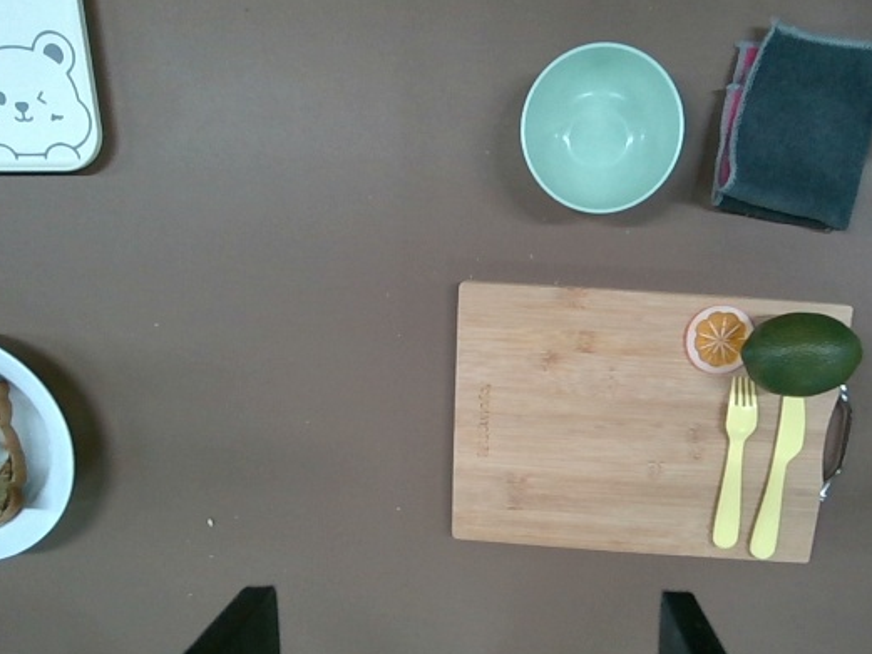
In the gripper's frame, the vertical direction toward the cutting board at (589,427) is down.
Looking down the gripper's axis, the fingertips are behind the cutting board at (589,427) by 40.4 cm.
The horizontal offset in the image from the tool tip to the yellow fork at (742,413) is 20.5 cm to the right.
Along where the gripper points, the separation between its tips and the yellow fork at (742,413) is 38.5 cm.
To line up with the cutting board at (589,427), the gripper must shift right.
